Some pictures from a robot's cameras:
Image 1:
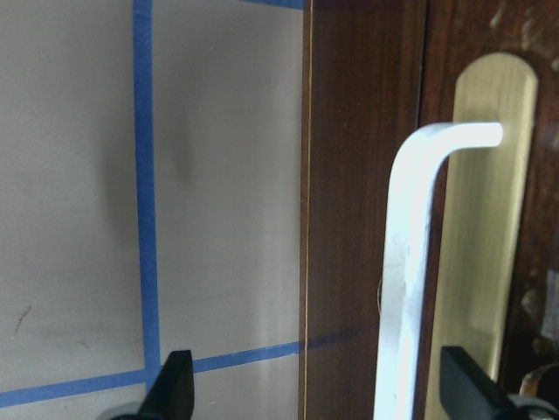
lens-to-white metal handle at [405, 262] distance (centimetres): 12.5
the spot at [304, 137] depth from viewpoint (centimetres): 27.0
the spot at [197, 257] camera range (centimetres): 26.5
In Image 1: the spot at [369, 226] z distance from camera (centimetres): 21.0
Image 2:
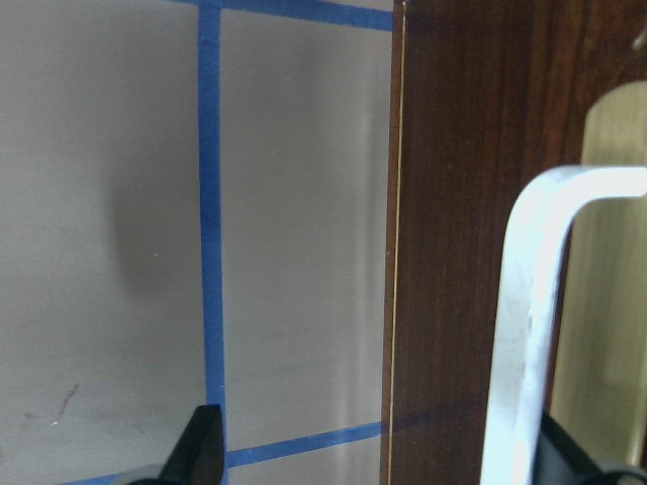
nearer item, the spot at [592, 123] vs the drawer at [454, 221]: spot at [592, 123]
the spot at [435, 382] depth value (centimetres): 24.6
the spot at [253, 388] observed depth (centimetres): 26.3
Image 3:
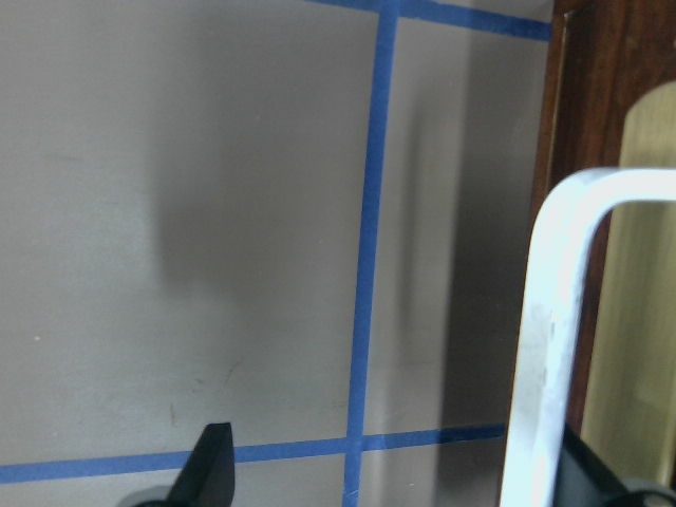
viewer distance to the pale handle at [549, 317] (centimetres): 13.1
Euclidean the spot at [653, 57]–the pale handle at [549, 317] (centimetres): 15.0
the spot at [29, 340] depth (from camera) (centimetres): 23.2
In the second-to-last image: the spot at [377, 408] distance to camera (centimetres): 29.6
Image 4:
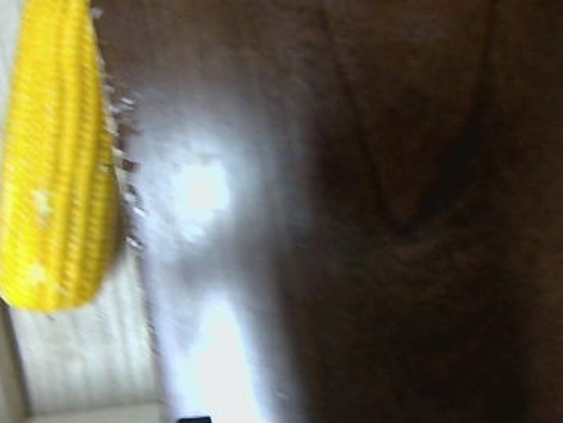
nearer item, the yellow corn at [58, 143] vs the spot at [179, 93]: spot at [179, 93]
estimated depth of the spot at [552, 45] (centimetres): 24.2
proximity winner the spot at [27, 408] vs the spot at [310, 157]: spot at [310, 157]
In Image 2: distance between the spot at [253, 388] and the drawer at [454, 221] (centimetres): 14.3
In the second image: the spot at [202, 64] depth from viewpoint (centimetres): 22.2
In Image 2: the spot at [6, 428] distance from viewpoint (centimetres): 22.1
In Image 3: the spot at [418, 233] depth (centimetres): 27.4
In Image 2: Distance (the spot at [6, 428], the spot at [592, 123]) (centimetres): 27.6
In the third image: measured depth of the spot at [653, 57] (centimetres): 20.9
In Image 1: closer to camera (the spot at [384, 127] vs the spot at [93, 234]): spot at [384, 127]
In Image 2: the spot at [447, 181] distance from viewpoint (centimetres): 22.1
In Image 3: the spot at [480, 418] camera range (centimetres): 31.1
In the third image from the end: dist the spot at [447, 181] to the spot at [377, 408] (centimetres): 15.5
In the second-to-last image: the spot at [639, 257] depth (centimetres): 16.3
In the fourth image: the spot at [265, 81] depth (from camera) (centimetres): 25.4
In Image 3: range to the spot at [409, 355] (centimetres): 28.8
